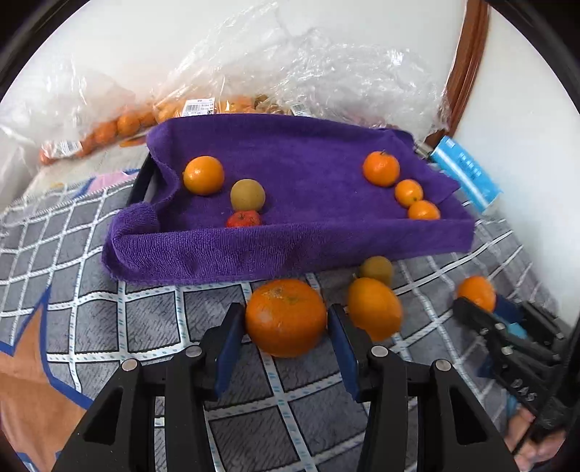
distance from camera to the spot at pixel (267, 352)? 10.2 centimeters.
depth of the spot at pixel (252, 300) 10.8 centimeters.
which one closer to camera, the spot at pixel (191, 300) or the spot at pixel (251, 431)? The spot at pixel (251, 431).
